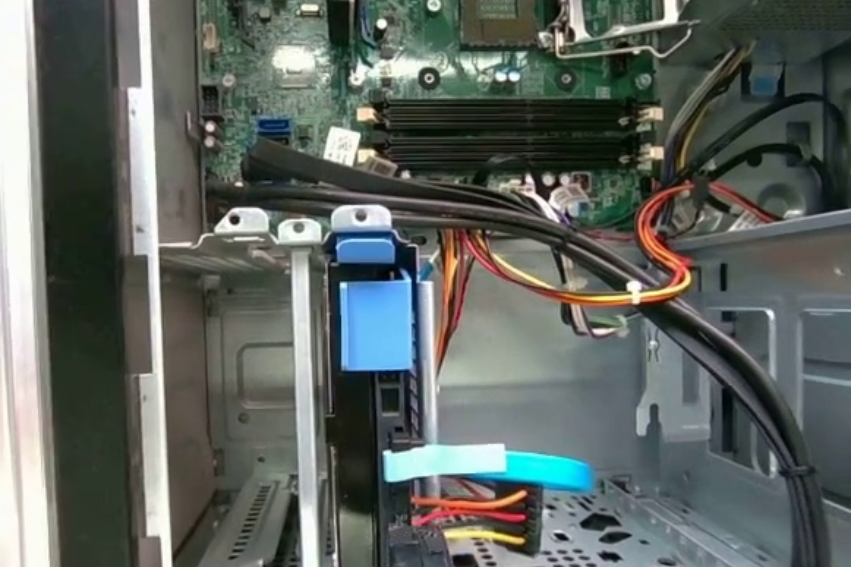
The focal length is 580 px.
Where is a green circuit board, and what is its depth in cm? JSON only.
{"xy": [270, 62], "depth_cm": 30.1}
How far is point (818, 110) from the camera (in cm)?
33.0
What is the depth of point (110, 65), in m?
0.146
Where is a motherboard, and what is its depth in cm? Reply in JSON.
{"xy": [419, 66], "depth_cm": 30.7}
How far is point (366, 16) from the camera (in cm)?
29.9
